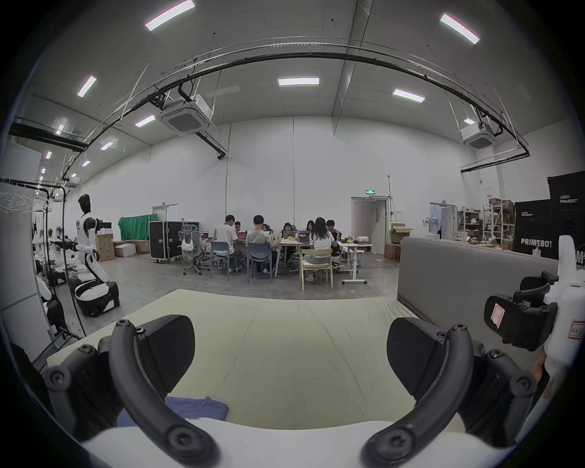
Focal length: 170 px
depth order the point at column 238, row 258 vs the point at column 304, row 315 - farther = the point at column 238, row 258
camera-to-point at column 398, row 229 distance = 5.34 m
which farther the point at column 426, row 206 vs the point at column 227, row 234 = the point at column 426, row 206
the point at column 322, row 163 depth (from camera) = 5.92 m
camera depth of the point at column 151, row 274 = 3.24 m
